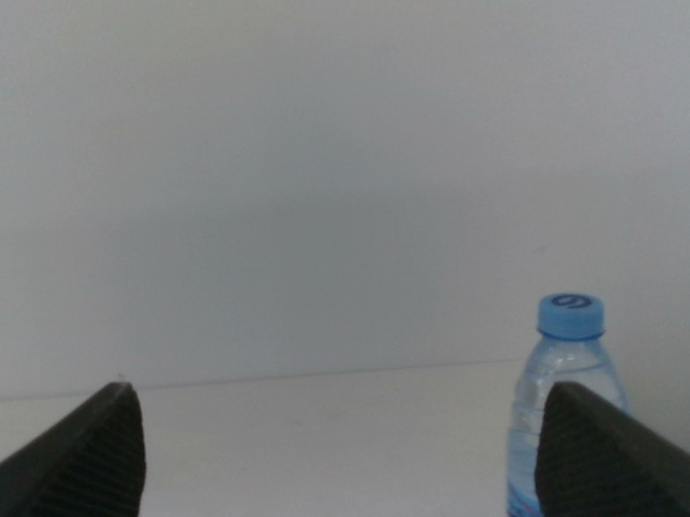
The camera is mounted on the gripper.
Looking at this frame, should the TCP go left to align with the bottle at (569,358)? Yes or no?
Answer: no
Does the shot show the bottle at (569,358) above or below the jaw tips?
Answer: The bottle at (569,358) appears above the jaw tips in the shot.
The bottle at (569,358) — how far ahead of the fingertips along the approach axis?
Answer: Depth-wise, along the approach, the bottle at (569,358) lies in front of the fingers by 20.5 centimetres.
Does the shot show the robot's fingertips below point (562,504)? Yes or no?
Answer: No.
